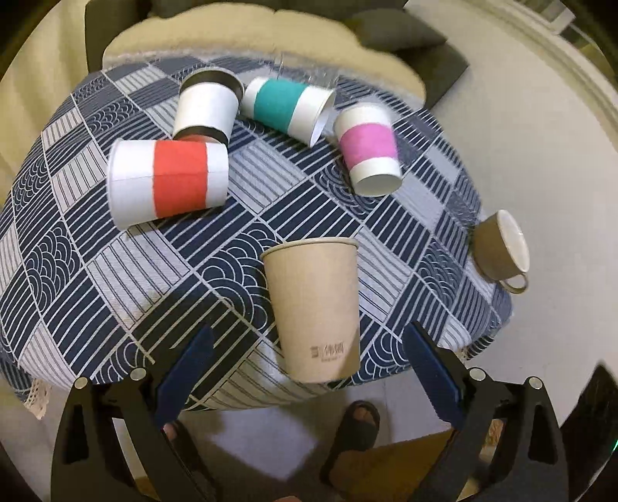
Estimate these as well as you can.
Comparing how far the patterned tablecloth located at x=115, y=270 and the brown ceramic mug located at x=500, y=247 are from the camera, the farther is the brown ceramic mug.
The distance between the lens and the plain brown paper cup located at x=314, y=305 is 5 inches.
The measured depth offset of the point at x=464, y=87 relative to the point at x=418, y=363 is 19 inches.
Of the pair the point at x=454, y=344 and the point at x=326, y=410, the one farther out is the point at x=326, y=410.
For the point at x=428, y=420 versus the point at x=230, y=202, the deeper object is the point at x=428, y=420.
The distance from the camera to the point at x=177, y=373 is 3 inches.
